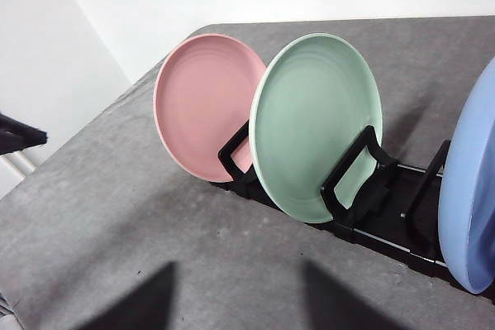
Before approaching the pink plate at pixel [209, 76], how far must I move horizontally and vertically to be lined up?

Jog 39 millimeters left and 21 millimeters up.

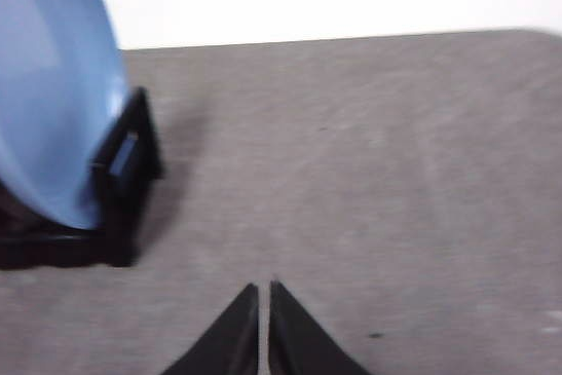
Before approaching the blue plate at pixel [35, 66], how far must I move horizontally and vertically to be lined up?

Jog 146 millimeters left and 37 millimeters up.

